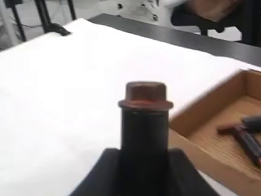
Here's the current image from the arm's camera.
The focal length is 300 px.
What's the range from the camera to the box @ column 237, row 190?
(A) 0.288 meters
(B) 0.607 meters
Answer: A
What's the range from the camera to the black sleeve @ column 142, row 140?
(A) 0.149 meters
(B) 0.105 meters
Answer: B
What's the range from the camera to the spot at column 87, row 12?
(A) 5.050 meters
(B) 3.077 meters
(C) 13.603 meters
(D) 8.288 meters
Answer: B
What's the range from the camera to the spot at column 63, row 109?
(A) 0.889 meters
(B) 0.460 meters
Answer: B
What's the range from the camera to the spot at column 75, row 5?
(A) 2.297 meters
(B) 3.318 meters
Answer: B
